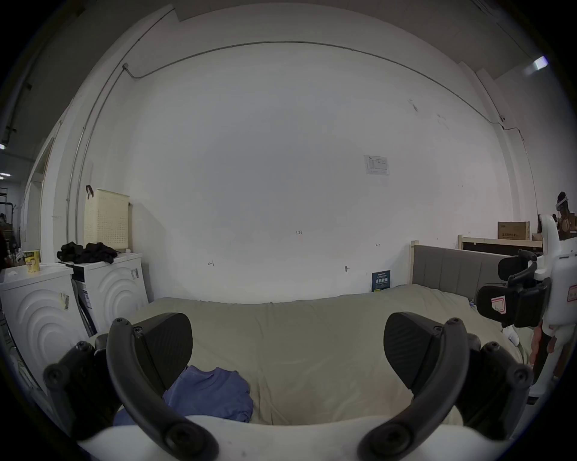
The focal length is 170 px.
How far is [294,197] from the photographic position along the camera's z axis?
117.1 centimetres

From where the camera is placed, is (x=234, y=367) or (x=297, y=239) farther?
(x=297, y=239)

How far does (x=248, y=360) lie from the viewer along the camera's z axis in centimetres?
50.0

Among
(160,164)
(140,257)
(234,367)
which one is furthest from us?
(160,164)

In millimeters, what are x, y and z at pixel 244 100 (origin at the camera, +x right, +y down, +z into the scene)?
(-377, -1117, 1147)

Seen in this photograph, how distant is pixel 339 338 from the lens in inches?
24.61

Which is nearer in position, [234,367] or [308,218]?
[234,367]

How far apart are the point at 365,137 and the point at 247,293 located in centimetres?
154.4

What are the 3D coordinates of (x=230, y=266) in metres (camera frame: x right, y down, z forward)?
(-0.412, 0.248, 1.153)

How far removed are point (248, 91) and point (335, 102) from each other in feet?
2.55

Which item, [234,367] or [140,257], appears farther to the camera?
[140,257]

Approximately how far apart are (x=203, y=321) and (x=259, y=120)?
56.48 inches

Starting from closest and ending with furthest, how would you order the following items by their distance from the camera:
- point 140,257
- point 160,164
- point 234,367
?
1. point 234,367
2. point 140,257
3. point 160,164

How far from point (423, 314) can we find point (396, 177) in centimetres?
107.8

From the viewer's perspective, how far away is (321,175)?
3.865ft

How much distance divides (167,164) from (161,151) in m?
0.18

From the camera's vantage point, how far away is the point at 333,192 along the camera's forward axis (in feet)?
3.88

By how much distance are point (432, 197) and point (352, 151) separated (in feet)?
3.00

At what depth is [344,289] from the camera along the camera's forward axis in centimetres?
118.9

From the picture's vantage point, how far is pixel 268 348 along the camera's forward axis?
1.905ft

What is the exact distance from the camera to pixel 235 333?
68.9cm

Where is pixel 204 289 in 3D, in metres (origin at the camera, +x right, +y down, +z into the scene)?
(-0.637, 0.438, 1.142)

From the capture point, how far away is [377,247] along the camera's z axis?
1.20m
